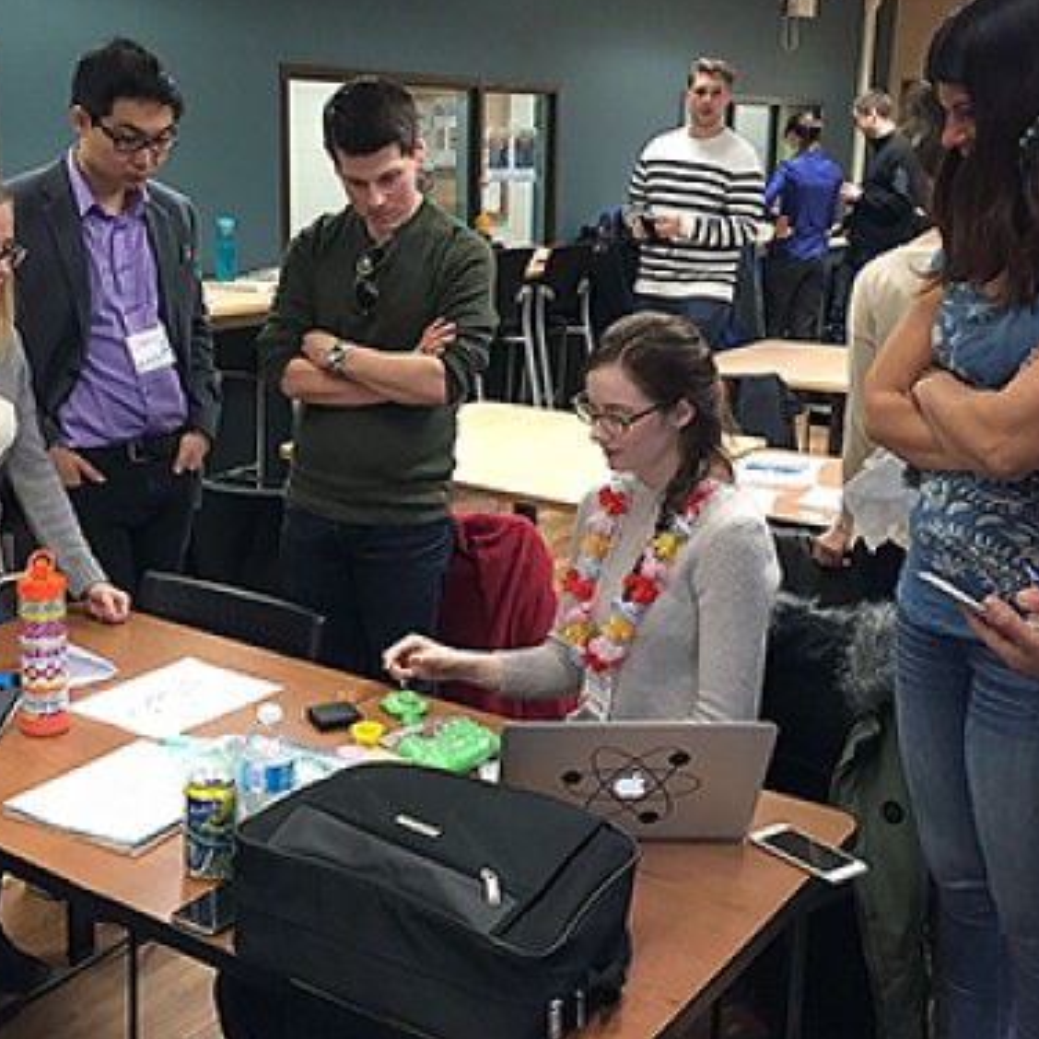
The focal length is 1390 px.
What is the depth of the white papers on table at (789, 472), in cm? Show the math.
Edge pixels: (735, 466), (821, 472)
Actual size ≈ 22.4 cm
Size in the image = √((821 − 735)² + (472 − 466)²) = 86 px
Depth = focal length × actual size ÷ size in the image = 1390 × 22.4 ÷ 86 = 362.0 cm
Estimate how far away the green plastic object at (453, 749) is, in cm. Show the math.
Edge pixels: (401, 735), (496, 756)
Actual size ≈ 12.6 cm
Size in the image = √((496 − 401)² + (756 − 735)²) = 97 px
Depth = focal length × actual size ÷ size in the image = 1390 × 12.6 ÷ 97 = 180.6 cm
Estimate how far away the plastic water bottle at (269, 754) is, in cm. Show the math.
Edge pixels: (263, 703), (262, 809)
Actual size ≈ 12.4 cm
Size in the image = √((263 − 262)² + (809 − 703)²) = 106 px
Depth = focal length × actual size ÷ size in the image = 1390 × 12.4 ÷ 106 = 162.6 cm
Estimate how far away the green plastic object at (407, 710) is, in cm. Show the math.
Edge pixels: (385, 693), (423, 719)
Actual size ≈ 6.5 cm
Size in the image = √((423 − 385)² + (719 − 693)²) = 46 px
Depth = focal length × actual size ÷ size in the image = 1390 × 6.5 ÷ 46 = 196.4 cm
